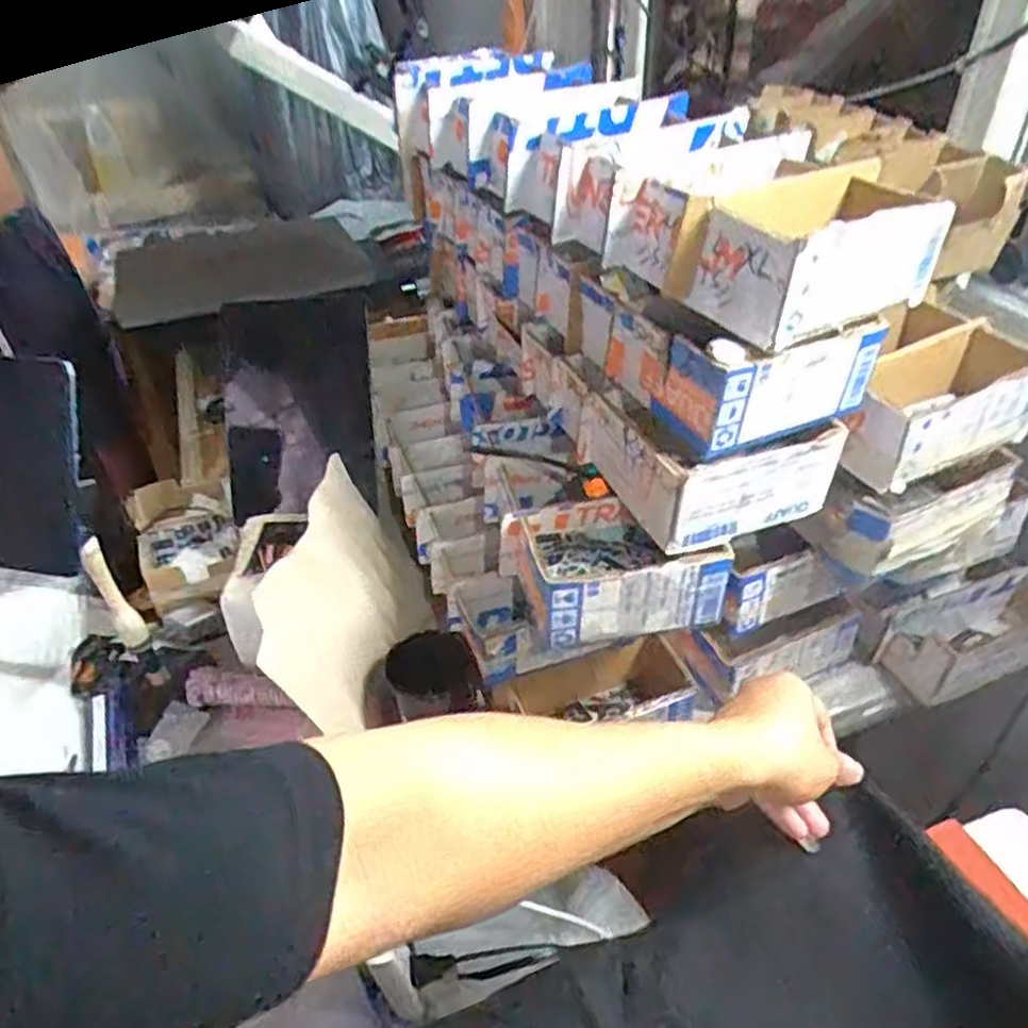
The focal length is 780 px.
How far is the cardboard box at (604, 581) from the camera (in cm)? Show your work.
Edges: (520, 584), (731, 549)
Physical size ≈ 17.6 cm
Size in the image = sqrt((731 - 520)^2 + (584 - 549)^2) = 214 px
Depth = focal length * physical size / size in the image = 780 * 17.6 / 214 = 64.1 cm
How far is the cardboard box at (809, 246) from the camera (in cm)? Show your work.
Edges: (663, 286), (952, 221)
Physical size ≈ 20.7 cm
Size in the image = sqrt((952 - 663)^2 + (286 - 221)^2) = 296 px
Depth = focal length * physical size / size in the image = 780 * 20.7 / 296 = 54.5 cm
